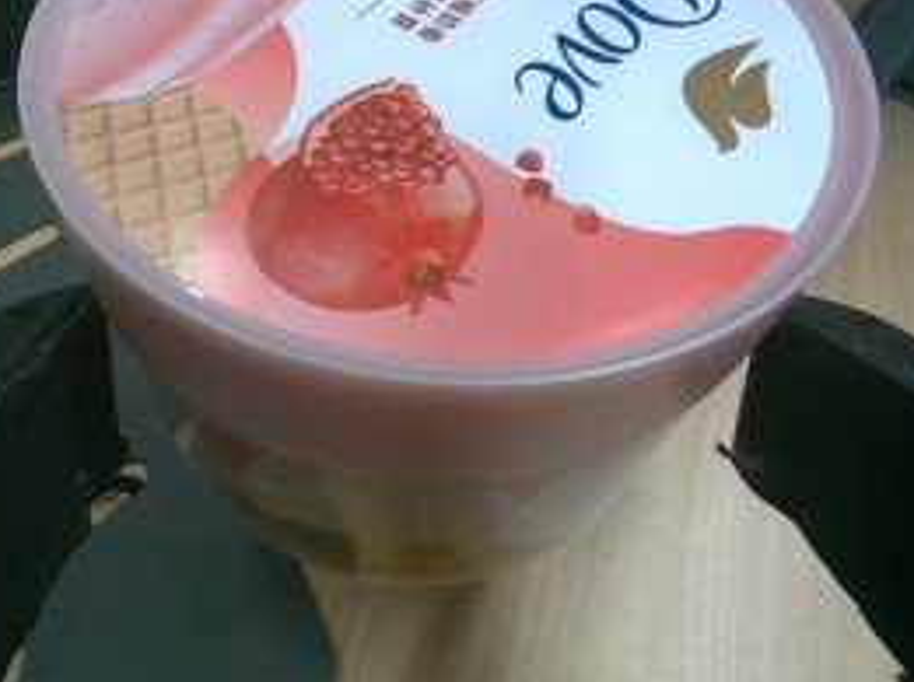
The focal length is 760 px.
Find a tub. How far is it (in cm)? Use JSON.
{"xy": [439, 211], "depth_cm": 6.8}
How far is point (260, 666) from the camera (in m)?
0.16
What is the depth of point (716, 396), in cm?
18.7
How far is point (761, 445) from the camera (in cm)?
8.7
